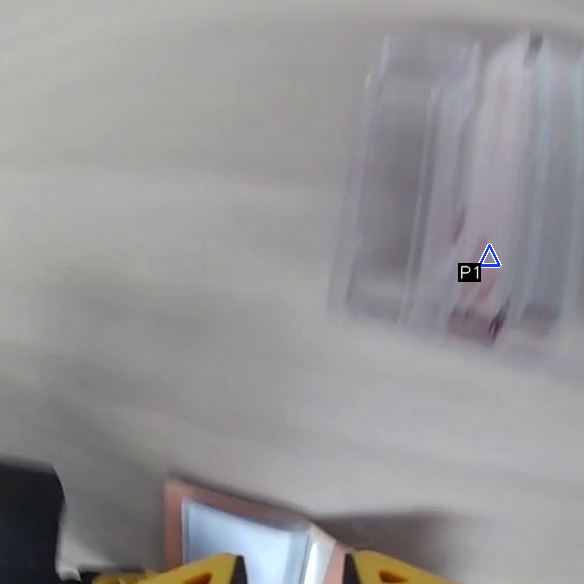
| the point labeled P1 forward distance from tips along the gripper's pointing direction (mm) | 66 |
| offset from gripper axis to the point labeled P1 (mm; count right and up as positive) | +51, +50 |
